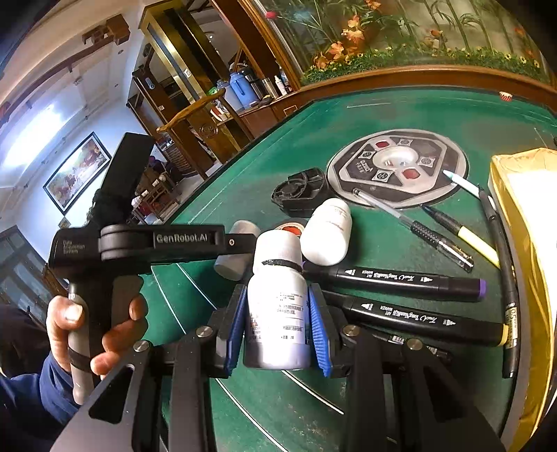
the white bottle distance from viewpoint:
9.4 centimetres
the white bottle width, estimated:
3.0 centimetres
